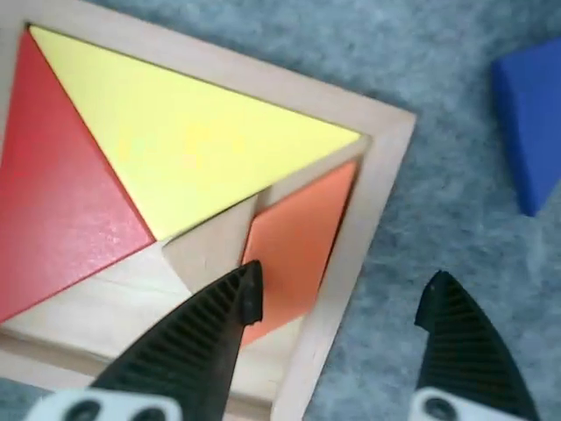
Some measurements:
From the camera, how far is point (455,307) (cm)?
10.3 cm

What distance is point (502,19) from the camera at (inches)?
4.7 in

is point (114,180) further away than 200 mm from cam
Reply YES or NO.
NO

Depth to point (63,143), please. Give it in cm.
12.0 cm

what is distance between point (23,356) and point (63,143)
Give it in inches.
3.0 in

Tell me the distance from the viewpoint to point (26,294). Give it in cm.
13.0 cm

